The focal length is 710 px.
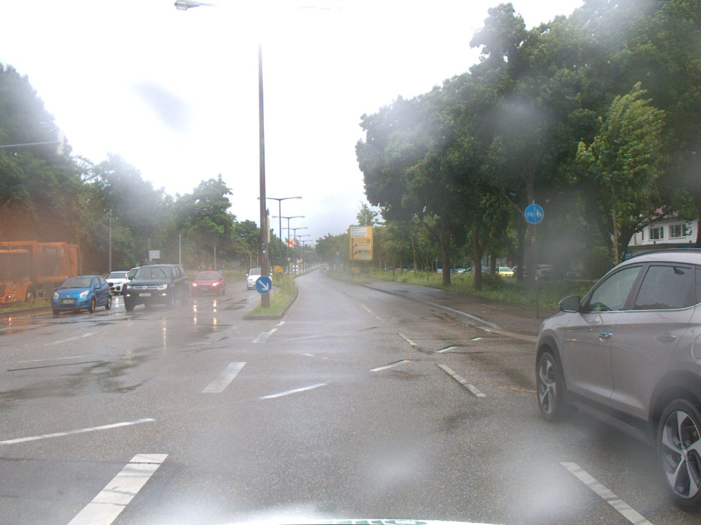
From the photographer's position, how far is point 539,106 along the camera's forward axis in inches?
1073

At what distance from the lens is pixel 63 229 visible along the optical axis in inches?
2821

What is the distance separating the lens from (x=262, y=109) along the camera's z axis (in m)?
23.7

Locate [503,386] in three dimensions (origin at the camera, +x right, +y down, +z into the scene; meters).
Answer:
(2.00, 1.55, 9.30)

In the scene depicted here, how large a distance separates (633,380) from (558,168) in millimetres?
24194

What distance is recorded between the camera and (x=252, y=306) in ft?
76.8

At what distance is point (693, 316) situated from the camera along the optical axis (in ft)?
15.8

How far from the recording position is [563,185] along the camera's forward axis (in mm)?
29209

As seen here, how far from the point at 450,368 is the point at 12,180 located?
66.1 metres

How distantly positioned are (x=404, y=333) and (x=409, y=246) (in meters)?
53.7

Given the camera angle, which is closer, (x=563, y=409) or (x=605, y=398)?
(x=605, y=398)

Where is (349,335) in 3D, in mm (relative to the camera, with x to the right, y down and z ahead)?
(-18, 1623, 16416)

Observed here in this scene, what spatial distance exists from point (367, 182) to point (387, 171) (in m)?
10.9

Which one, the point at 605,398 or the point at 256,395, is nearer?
the point at 605,398

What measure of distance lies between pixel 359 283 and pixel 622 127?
169ft

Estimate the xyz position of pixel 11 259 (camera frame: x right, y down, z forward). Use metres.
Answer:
(-16.56, -0.13, 34.17)

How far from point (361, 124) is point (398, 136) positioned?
32.5 ft

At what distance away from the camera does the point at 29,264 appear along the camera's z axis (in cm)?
3580

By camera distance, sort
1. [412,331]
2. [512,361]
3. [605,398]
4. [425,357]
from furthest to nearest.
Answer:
[412,331] → [425,357] → [512,361] → [605,398]

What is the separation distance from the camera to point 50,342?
1556 centimetres

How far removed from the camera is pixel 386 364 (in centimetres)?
1136

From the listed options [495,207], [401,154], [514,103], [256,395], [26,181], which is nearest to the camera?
[256,395]

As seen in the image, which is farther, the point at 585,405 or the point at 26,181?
the point at 26,181
